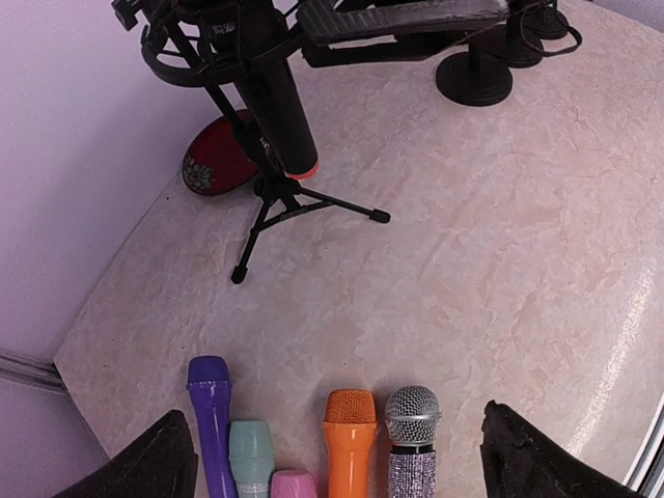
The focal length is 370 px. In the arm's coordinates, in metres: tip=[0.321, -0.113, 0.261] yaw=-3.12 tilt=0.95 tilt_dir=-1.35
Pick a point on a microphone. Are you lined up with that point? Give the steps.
Microphone: pixel (413, 414)
Going straight down, the gripper lands at: (407, 421)
Offset right in the image ≈ 0.005 m
Offset up in the image ≈ 0.006 m
Image right, in the arm's axes = (cos(yaw), sin(yaw)) = (cos(-3.12), sin(-3.12)) = (-1.000, -0.022)
Image up, in the arm's axes = (-sin(yaw), cos(yaw)) = (0.022, -1.000)
Move = offset right × image right + offset up × image up = 0.005 × (-1.000, -0.022) + 0.006 × (0.022, -1.000) = (-0.005, -0.006) m
New position = tip + move = (0.321, -0.113) + (-0.005, -0.006) = (0.316, -0.119) m
Length of the move = √((-0.005)² + (-0.006)²) = 0.008 m
Lined up (within 0.02 m)? 0.008 < 0.02, so yes
